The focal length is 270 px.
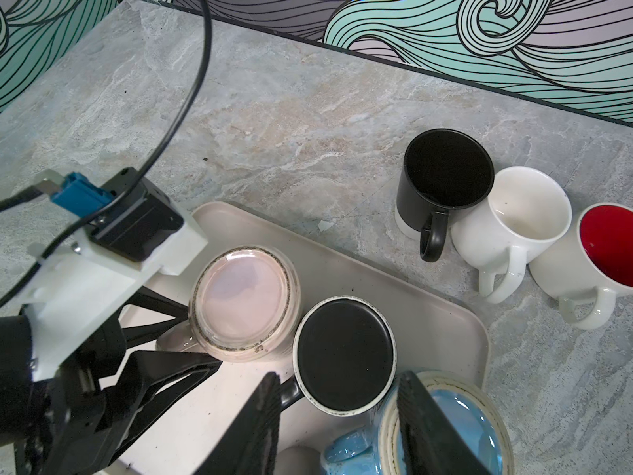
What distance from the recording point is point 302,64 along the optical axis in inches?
18.81

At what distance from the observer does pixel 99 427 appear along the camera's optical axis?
144mm

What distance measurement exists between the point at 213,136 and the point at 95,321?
13.26 inches

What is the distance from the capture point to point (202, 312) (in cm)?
20.6

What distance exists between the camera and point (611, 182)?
359mm

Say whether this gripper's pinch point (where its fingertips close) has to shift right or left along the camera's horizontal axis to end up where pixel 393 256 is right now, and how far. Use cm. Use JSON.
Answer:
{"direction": "right", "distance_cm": 9.3}

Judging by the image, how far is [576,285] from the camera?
0.259 m

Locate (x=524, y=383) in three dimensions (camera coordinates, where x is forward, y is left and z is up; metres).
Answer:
(0.274, -0.225, -0.147)

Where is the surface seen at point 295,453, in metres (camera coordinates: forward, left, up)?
(0.264, 0.020, -0.196)

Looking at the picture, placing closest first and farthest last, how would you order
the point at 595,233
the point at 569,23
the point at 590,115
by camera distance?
the point at 595,233 < the point at 569,23 < the point at 590,115

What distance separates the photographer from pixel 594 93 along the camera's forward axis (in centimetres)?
40.4

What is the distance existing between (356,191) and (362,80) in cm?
21.0

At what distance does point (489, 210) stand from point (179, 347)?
0.986 ft

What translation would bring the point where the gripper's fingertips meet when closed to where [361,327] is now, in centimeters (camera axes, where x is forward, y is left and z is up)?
(11.8, -2.9, -1.8)

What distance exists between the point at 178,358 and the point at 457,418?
7.34 inches

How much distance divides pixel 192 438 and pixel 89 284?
0.215 metres

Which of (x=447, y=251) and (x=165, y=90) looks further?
(x=165, y=90)

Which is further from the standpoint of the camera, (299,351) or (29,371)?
(299,351)

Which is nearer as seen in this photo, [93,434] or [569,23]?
[93,434]

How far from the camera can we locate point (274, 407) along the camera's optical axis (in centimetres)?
8.6

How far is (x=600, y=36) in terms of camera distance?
13.84 inches

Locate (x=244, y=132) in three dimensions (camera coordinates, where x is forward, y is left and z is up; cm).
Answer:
(42.1, 11.0, 15.3)

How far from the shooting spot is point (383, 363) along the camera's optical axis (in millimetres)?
203

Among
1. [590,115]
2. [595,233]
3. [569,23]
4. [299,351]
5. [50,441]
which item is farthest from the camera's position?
[590,115]

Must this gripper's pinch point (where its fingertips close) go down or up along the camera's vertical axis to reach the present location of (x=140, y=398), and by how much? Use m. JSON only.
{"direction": "down", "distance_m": 0.033}

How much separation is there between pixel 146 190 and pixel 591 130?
0.597 meters

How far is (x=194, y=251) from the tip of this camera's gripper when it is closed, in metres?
0.108
